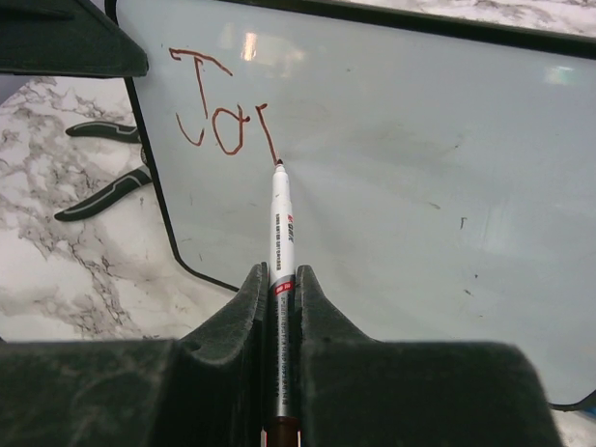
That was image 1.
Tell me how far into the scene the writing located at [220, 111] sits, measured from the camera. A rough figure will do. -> By my estimate, the writing located at [220, 111] is 20 cm from the camera.
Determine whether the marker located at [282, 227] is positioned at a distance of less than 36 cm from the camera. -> Yes
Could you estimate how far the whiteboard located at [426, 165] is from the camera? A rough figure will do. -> From the lens, the whiteboard located at [426, 165] is about 17 cm away.
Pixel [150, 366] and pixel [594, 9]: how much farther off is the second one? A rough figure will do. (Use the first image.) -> Along the optical axis, pixel [594, 9] is offset behind pixel [150, 366] by 37 cm.
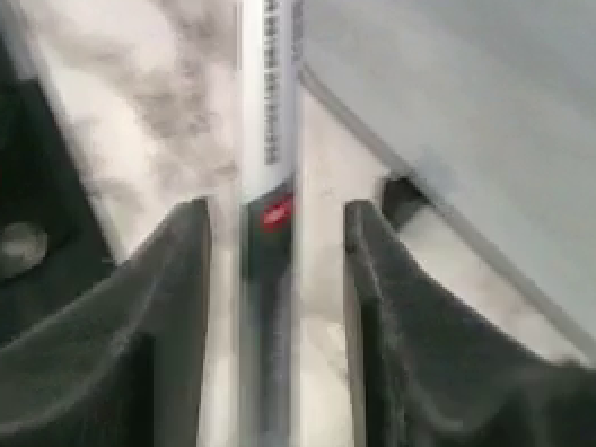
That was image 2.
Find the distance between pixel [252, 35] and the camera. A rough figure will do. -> The distance from the camera to pixel [252, 35] is 13 cm.
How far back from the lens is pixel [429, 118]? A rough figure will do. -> In this image, the depth of pixel [429, 118] is roughly 34 cm.
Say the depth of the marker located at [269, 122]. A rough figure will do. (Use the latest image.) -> The range from the camera to the marker located at [269, 122] is 14 cm.
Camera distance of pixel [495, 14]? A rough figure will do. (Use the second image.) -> The photo places pixel [495, 14] at a depth of 25 cm.
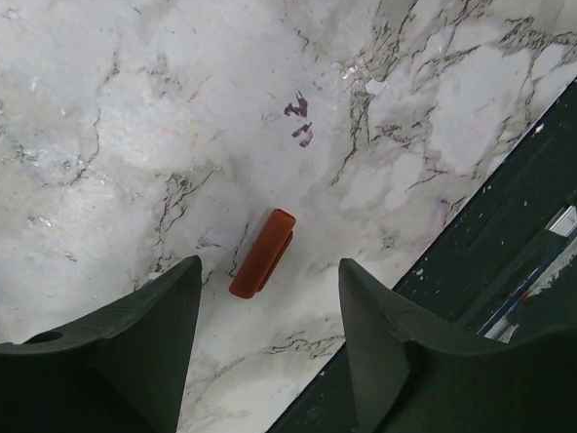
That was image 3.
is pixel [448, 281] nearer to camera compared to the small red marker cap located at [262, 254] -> No
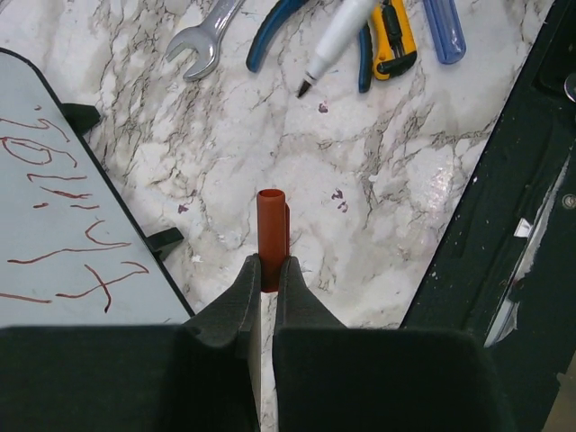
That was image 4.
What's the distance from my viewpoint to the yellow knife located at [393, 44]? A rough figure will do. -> The estimated depth of the yellow knife located at [393, 44] from the camera is 30 cm.
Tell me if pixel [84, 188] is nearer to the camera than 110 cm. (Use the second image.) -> Yes
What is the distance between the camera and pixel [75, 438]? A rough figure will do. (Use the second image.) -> From the lens, pixel [75, 438] is about 7 cm away.
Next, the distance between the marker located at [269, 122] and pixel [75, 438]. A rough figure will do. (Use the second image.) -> The real-world distance between the marker located at [269, 122] and pixel [75, 438] is approximately 8 cm.
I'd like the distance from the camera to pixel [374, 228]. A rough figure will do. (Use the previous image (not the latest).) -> Pixel [374, 228] is at a depth of 18 cm.
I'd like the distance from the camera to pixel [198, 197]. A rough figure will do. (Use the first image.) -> The distance from the camera to pixel [198, 197] comes out to 25 cm.
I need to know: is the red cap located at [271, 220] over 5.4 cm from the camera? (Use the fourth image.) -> Yes
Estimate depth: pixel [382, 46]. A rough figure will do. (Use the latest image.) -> Pixel [382, 46] lies at roughly 30 cm from the camera.
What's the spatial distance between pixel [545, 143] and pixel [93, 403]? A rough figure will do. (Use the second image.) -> The straight-line distance between pixel [545, 143] and pixel [93, 403] is 23 cm.
